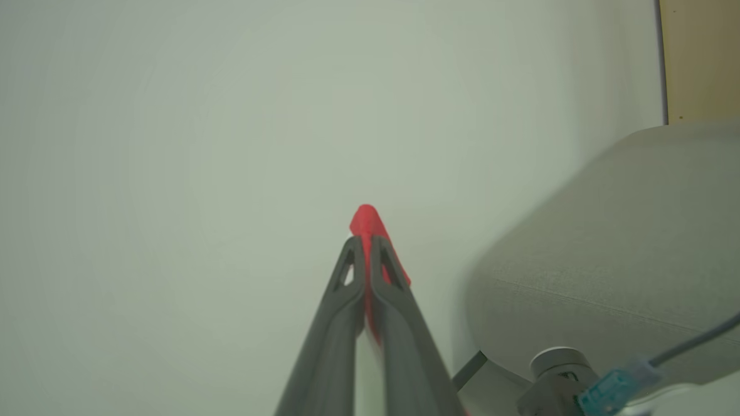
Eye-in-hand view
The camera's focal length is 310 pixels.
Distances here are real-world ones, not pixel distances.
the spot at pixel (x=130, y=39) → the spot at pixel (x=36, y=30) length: 92 millimetres
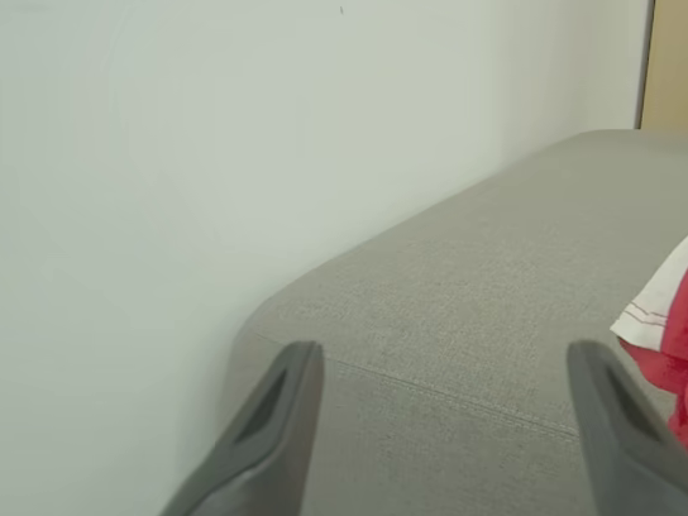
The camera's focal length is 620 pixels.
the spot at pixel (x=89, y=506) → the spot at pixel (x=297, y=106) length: 444 millimetres
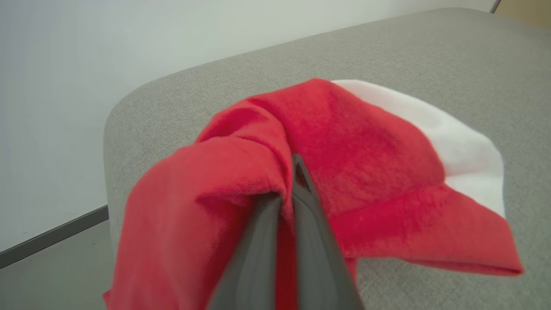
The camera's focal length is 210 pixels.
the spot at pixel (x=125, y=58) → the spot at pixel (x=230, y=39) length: 180 millimetres
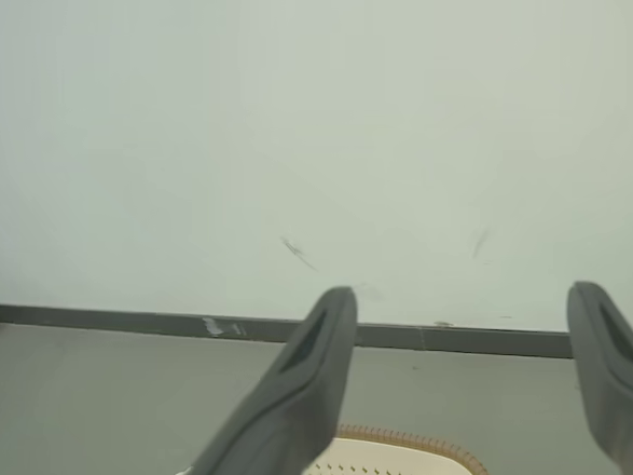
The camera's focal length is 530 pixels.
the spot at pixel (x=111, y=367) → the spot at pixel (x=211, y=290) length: 231 millimetres
